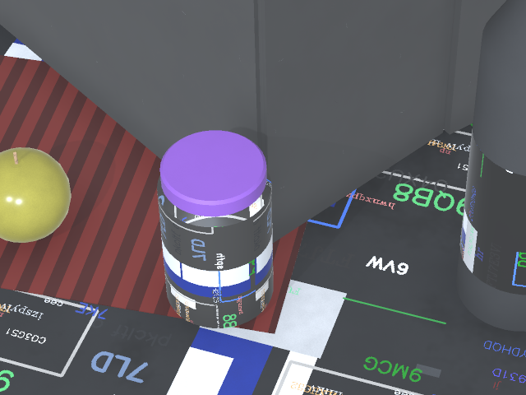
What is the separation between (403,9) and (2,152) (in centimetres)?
31.6

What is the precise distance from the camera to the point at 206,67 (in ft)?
3.70

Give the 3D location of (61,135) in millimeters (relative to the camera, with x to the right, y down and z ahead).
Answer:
(-164, -50, 1284)

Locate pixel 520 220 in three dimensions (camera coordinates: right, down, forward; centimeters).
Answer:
(17.2, 1.6, 105.3)

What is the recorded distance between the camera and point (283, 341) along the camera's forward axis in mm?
1130

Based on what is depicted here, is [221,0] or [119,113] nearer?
[221,0]

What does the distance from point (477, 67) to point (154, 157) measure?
0.27 meters

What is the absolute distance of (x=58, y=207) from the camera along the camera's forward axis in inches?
46.14

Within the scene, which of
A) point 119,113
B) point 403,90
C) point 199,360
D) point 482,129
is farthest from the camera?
point 119,113

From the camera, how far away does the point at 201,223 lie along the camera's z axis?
3.467 ft

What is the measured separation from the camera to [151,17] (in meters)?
1.16

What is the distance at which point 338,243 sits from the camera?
1.20 meters

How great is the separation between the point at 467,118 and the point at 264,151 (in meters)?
0.22

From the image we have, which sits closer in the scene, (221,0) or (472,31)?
(221,0)

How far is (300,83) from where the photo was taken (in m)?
1.11

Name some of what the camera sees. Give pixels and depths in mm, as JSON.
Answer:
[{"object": "jar", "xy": [216, 229], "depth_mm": 1057}]

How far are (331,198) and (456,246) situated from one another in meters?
0.10

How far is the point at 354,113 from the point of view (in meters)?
1.18
